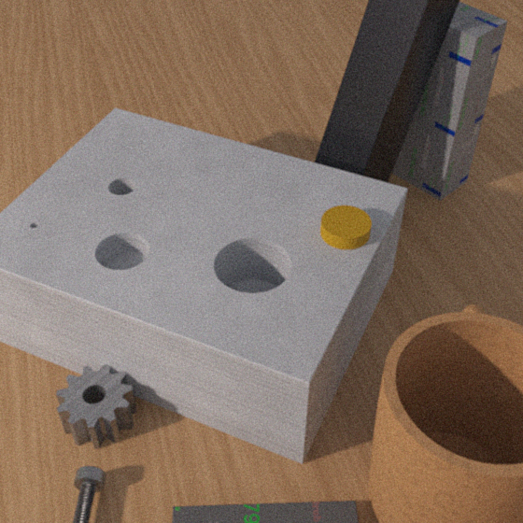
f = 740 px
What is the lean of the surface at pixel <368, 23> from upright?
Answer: about 21°
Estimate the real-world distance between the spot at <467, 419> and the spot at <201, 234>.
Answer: about 0.173 meters
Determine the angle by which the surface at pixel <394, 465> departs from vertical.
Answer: about 2°
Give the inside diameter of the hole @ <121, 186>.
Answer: about 0.016 meters
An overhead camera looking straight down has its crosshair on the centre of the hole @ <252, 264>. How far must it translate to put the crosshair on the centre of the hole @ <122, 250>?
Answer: about 0.072 meters
